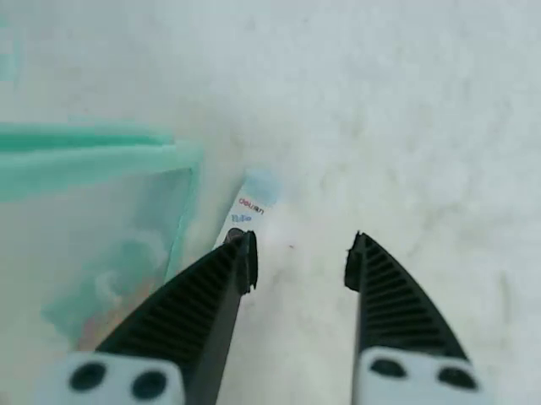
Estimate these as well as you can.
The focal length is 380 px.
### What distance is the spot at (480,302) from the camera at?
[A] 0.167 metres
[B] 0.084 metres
A

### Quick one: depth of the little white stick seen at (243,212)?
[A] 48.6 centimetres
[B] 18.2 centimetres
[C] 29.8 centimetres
B

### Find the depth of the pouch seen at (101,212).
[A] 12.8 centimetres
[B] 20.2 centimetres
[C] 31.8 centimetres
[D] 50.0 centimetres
B

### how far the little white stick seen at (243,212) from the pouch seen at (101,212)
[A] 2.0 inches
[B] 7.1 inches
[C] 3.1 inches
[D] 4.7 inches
C

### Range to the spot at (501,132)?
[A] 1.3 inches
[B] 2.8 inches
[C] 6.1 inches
C

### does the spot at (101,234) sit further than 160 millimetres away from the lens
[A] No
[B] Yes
B

